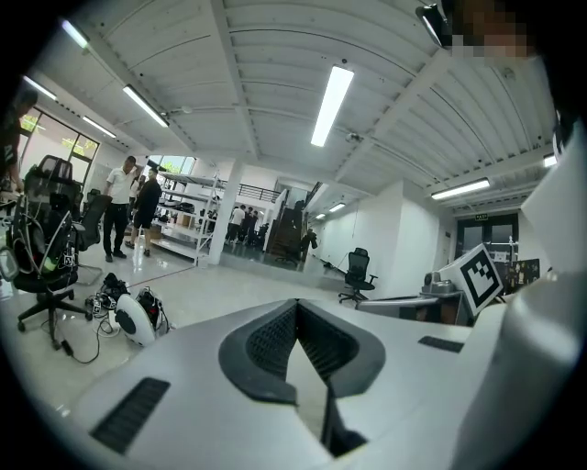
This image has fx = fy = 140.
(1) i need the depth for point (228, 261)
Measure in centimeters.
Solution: 303.7
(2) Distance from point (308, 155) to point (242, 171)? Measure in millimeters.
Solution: 1613
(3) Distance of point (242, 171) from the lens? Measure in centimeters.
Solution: 309.2
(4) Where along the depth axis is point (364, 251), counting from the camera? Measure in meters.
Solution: 2.772
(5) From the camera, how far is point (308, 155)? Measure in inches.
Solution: 107.8
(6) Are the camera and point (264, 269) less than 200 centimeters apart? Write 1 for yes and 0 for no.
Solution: 0
